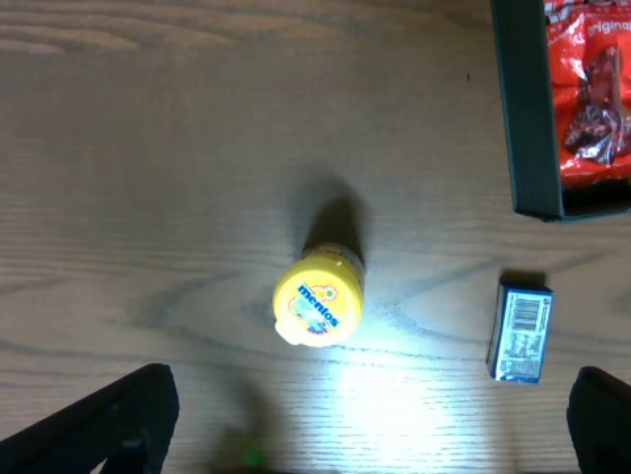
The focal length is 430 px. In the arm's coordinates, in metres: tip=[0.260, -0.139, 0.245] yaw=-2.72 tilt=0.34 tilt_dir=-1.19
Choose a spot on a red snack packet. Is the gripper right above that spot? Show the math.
Red snack packet: at (621, 140)
Spot straight below the gripper: (362, 241)
Offset right in the image ≈ 0.172 m
Offset up in the image ≈ 0.078 m
Image right, in the arm's axes = (cos(yaw), sin(yaw)) = (cos(-2.72), sin(-2.72)) = (-0.912, -0.409)
Image up, in the arm's axes = (-sin(yaw), cos(yaw)) = (0.409, -0.912)
Move = offset right * image right + offset up * image up = 0.172 * (-0.912, -0.409) + 0.078 * (0.409, -0.912) = (-0.125, -0.141) m
Goal = tip + move = (0.260, -0.139) + (-0.125, -0.141) = (0.135, -0.280) m
Distance to move = sqrt((-0.125)^2 + (-0.141)^2) = 0.188 m
Lined up (within 0.02 m)? 0.188 >= 0.02, so no
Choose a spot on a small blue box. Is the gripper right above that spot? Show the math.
Small blue box: at (525, 303)
Spot straight below the gripper: (362, 241)
Offset right in the image ≈ 0.126 m
Offset up in the image ≈ -0.044 m
Image right, in the arm's axes = (cos(yaw), sin(yaw)) = (cos(-2.72), sin(-2.72)) = (-0.912, -0.409)
Image up, in the arm's axes = (-sin(yaw), cos(yaw)) = (0.409, -0.912)
Move = offset right * image right + offset up * image up = 0.126 * (-0.912, -0.409) + (-0.044) * (0.409, -0.912) = (-0.133, -0.011) m
Goal = tip + move = (0.260, -0.139) + (-0.133, -0.011) = (0.127, -0.150) m
Distance to move = sqrt((-0.133)^2 + (-0.011)^2) = 0.133 m
Lined up (within 0.02 m)? 0.133 >= 0.02, so no
